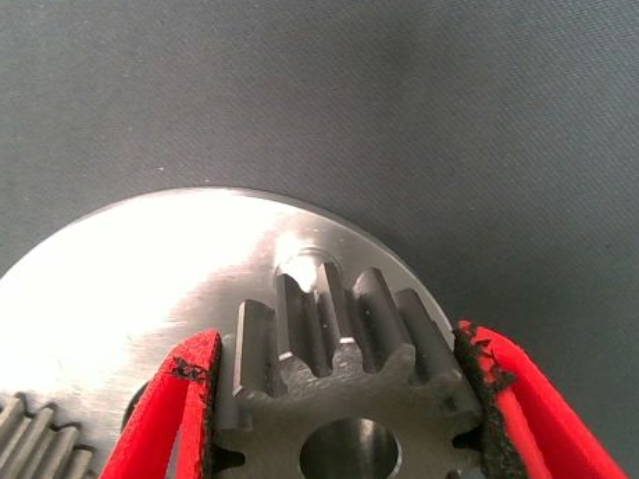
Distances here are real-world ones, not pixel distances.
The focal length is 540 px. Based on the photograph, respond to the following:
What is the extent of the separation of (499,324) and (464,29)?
7.9 centimetres

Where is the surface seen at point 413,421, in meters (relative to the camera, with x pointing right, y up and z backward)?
(0.014, -0.026, -0.080)

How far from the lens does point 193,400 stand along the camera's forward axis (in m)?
0.076

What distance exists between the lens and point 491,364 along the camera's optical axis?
3.16 inches

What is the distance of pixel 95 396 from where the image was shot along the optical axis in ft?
0.459

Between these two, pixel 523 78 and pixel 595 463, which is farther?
pixel 523 78

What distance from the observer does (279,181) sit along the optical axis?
132mm

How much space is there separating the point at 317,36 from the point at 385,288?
0.208 ft

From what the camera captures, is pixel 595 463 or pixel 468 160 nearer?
pixel 595 463

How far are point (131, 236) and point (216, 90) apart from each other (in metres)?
0.041

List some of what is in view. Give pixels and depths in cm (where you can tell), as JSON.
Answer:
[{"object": "smaller gear", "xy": [345, 418]}, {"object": "round silver base plate", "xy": [121, 308], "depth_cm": 13.3}, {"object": "short silver post", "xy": [302, 253], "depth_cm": 13.2}]

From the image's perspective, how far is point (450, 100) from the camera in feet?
0.423

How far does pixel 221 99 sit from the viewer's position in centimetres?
12.4

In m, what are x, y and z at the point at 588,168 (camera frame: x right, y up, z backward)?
(0.069, 0.018, -0.138)

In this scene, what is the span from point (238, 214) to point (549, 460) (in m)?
0.083

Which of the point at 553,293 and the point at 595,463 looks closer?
the point at 595,463

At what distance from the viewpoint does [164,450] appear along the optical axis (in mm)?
73

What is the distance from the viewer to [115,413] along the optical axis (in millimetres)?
142
